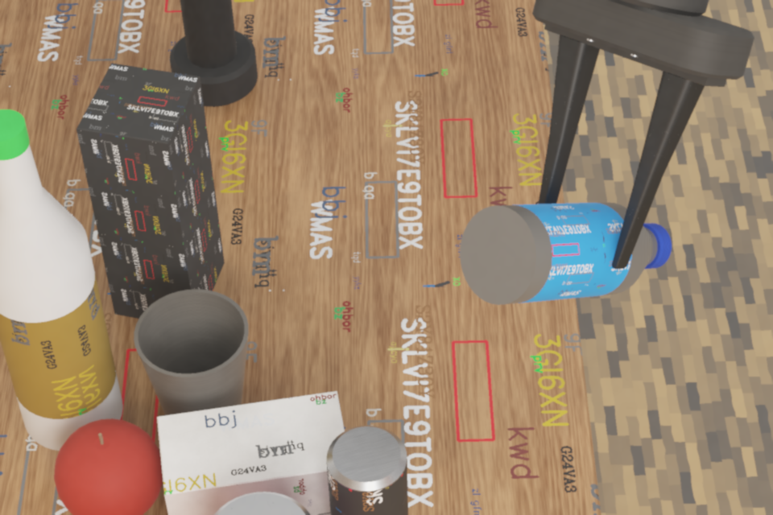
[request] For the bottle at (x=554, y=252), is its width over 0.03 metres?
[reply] yes
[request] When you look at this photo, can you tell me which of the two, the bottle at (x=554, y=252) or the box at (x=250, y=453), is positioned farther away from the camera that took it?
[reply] the box
